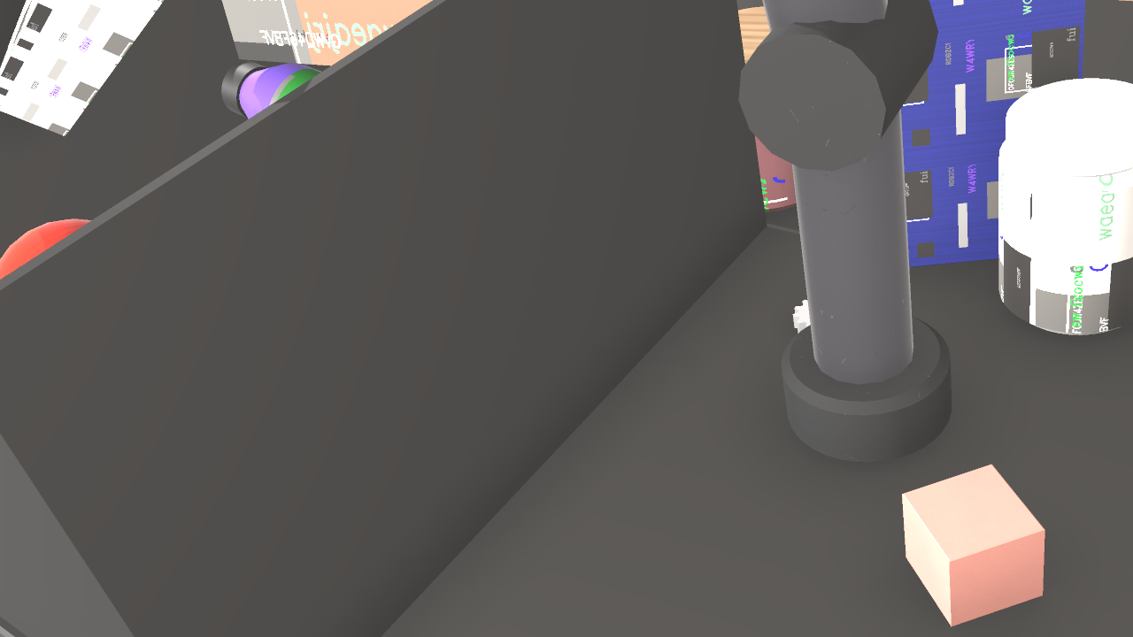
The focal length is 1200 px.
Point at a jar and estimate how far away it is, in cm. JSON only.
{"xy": [1068, 207], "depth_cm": 50.6}
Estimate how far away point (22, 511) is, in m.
0.39
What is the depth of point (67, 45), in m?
0.52
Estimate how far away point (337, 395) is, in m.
0.44
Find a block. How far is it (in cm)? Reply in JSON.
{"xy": [974, 544], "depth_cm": 42.3}
